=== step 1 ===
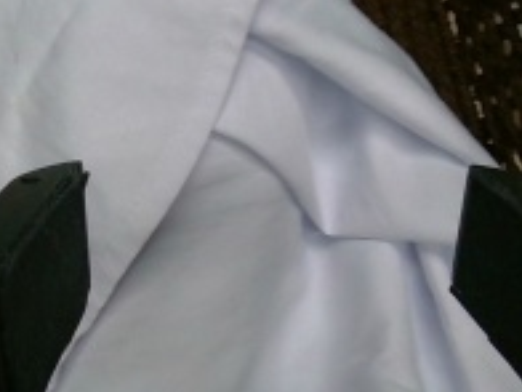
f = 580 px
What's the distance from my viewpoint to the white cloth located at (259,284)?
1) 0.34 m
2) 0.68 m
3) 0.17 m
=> 3
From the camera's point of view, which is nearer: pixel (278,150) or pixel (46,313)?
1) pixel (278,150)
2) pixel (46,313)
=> 2
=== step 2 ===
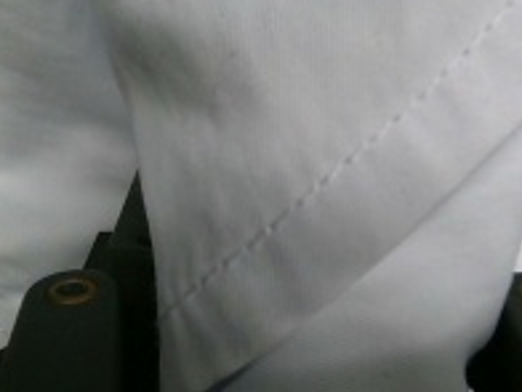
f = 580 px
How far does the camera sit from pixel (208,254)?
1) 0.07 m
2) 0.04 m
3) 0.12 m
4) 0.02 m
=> 1
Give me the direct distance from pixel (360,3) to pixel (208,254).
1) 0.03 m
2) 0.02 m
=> 1
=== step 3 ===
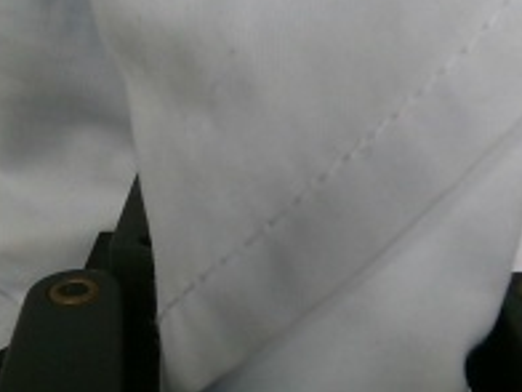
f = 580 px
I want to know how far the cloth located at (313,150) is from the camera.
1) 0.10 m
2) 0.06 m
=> 2
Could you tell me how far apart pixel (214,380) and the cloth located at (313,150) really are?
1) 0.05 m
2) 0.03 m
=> 2
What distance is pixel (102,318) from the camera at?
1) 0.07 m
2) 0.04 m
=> 1
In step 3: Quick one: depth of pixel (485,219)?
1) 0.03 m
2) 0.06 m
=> 2
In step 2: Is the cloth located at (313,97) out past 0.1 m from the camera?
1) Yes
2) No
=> 2
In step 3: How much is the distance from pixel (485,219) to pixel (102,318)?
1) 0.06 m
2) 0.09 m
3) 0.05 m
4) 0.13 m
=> 3
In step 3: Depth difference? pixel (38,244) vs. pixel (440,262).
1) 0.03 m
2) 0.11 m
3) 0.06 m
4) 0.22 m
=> 3
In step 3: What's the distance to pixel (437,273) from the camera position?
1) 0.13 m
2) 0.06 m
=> 2
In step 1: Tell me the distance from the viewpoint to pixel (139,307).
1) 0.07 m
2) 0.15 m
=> 2
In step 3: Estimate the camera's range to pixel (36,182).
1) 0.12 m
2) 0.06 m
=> 1
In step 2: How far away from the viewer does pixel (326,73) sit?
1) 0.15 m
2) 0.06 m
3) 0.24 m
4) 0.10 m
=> 2
